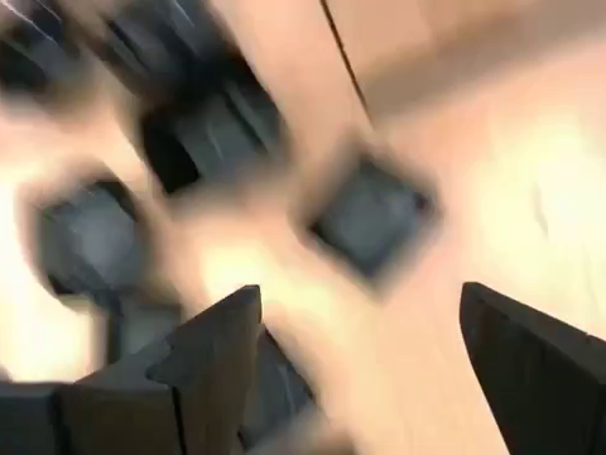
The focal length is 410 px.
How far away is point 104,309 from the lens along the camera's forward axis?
265 mm

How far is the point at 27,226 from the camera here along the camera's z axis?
0.310 meters

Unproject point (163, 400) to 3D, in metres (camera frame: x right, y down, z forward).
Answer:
(-0.019, 0.023, 0.055)

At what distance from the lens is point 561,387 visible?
66 millimetres

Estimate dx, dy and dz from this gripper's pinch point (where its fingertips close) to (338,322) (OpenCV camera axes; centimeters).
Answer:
(0.6, 3.5, 12.5)

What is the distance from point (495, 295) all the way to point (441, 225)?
13.3cm

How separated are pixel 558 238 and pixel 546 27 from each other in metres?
0.115

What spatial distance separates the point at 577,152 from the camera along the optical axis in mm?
206

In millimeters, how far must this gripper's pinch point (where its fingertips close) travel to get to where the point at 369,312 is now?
126

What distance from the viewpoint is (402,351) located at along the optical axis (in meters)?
0.221

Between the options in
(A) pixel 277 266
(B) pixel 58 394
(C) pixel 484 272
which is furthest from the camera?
(A) pixel 277 266

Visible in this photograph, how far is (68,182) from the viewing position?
0.997 ft

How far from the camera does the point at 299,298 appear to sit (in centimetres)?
24.2

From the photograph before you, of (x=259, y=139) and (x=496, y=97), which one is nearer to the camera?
(x=496, y=97)

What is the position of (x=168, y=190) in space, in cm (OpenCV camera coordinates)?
(-8.9, -2.5, 27.5)

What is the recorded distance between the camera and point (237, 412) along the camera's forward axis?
0.087 metres

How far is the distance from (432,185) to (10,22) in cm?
34.0

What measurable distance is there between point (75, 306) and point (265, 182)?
0.521 ft

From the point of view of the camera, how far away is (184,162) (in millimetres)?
273

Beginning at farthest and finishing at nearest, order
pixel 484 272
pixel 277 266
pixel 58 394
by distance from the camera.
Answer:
pixel 277 266
pixel 484 272
pixel 58 394

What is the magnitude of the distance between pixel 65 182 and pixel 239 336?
0.916 feet

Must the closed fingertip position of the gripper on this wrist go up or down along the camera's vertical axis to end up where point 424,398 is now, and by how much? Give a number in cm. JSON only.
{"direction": "down", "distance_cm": 7.2}

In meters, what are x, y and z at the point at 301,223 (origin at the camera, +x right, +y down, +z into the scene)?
(-0.001, -0.003, 0.247)

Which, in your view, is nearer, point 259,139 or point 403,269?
point 403,269

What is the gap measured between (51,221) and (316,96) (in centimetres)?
19.1

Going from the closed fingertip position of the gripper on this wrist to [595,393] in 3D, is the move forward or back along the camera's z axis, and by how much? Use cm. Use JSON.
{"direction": "back", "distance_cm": 5.0}
